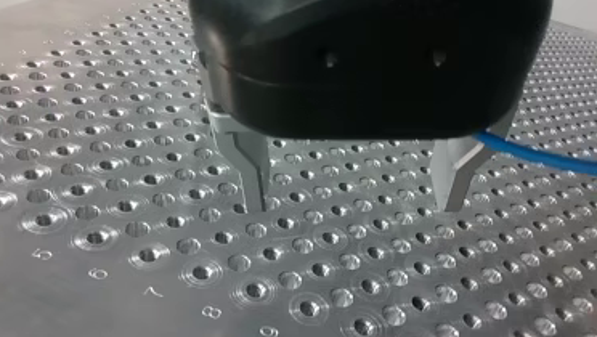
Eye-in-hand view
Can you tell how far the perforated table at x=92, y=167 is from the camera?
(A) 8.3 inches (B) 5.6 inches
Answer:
A
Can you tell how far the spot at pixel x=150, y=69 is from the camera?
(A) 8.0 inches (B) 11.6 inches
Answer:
B
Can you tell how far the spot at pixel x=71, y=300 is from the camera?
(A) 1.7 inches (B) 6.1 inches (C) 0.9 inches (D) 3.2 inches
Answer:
B
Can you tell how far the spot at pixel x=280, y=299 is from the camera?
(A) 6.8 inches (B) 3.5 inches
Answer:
A
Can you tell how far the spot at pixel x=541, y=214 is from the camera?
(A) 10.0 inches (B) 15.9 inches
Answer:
A
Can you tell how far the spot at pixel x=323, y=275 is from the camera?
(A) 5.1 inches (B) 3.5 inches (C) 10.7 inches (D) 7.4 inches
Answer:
D
